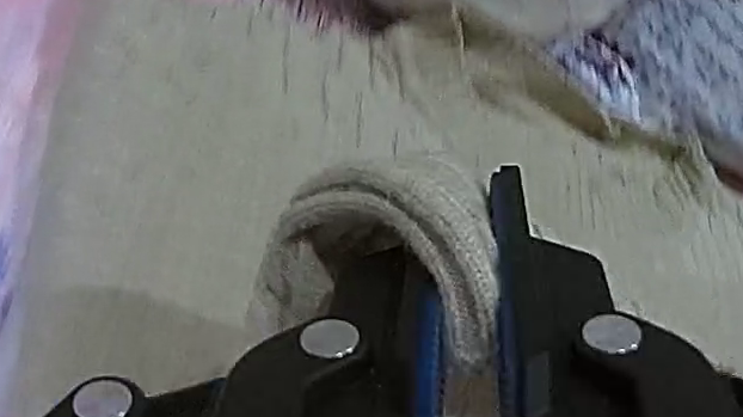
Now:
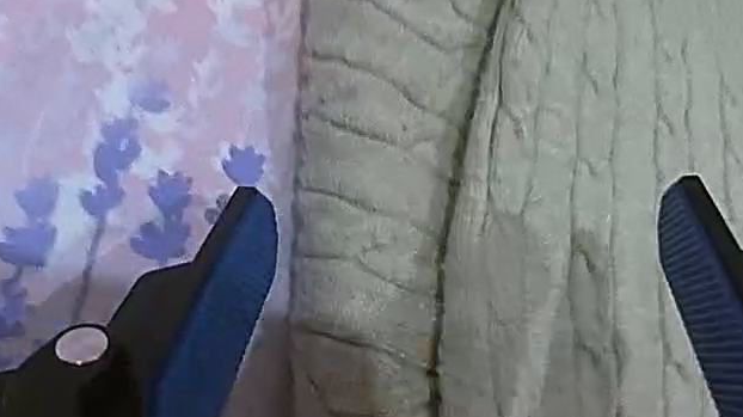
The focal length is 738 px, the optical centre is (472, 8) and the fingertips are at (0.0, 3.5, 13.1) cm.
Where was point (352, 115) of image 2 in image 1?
[74, 218]
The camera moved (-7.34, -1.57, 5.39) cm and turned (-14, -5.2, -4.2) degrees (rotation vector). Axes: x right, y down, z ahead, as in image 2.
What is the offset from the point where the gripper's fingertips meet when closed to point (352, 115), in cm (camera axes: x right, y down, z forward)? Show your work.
Same point in image 1: (74, 218)
Lens distortion: too large to triangulate
Depth: about 13.2 cm
Right of the camera = (x - centre x) * depth / focal length = (352 - 472) * 13.2 / 738 = -2.1 cm
Down from the camera = (y - centre y) * depth / focal length = (115 - 8) * 13.2 / 738 = 1.9 cm
Offset = (right, down, depth) - fingertips = (-2.1, 1.9, 13.2) - (0.0, 3.5, 13.1) = (-2.1, -1.6, 0.1) cm
Would the fingertips close on that exact spot? maybe
